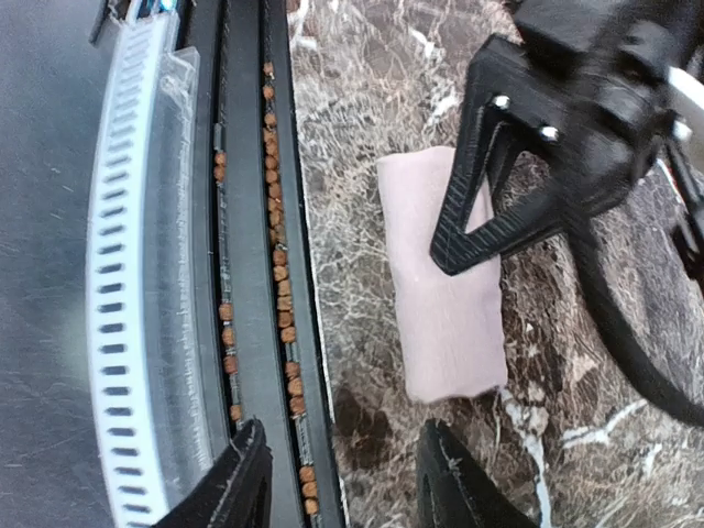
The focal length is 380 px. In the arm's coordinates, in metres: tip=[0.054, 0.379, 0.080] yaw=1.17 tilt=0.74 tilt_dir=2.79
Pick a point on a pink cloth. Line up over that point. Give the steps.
Pink cloth: pixel (448, 316)
Where the gripper would land: (350, 424)
Error right in the image ≈ 0.037 m
Error up in the image ≈ 0.043 m
Image right, in the arm's axes = (cos(yaw), sin(yaw)) = (cos(1.17), sin(1.17)) = (0.390, 0.921)
Image up, in the arm's axes = (-sin(yaw), cos(yaw)) = (-0.921, 0.390)
Move = error right × image right + error up × image up = 0.037 × (0.390, 0.921) + 0.043 × (-0.921, 0.390) = (-0.025, 0.051) m
Target = tip + move = (0.054, 0.379) + (-0.025, 0.051) = (0.029, 0.430) m
Length of the move = √((-0.025)² + 0.051²) = 0.057 m
Lined up already (within 0.02 m)? 0.057 ≥ 0.02, so no
